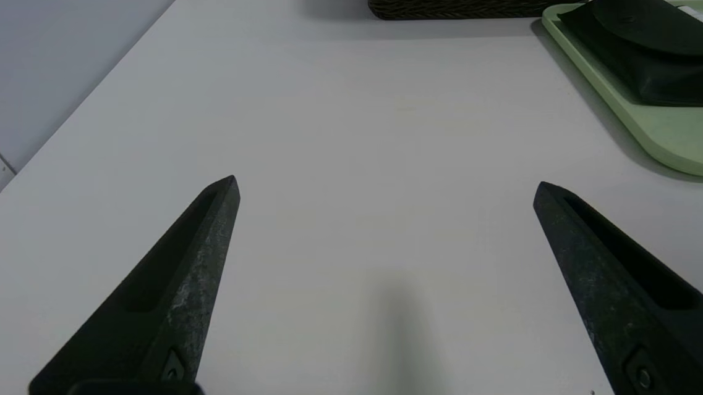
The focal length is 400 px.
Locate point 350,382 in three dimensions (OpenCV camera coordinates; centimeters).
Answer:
(0.0, 8.2, 17.5)

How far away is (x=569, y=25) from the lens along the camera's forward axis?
39.1 centimetres

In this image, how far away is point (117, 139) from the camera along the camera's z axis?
30.5 cm

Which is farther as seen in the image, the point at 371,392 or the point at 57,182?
the point at 57,182

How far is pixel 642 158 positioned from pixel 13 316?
1.268ft

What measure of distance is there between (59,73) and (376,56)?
10.74 inches

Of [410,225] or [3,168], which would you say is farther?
[3,168]

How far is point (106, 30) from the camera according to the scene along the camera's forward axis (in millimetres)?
388

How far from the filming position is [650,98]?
0.975 ft

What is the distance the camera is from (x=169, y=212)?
251 mm

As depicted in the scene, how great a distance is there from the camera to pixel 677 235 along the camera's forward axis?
0.729ft

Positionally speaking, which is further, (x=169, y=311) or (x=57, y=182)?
(x=57, y=182)

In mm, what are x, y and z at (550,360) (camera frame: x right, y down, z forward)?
(90, 73, 178)

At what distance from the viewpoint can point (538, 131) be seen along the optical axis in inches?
11.48

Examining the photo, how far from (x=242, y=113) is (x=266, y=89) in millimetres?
38

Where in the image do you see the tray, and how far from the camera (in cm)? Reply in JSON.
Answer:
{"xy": [689, 144], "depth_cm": 27.2}

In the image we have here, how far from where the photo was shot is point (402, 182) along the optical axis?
10.23 inches

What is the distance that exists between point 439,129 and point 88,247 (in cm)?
24.3
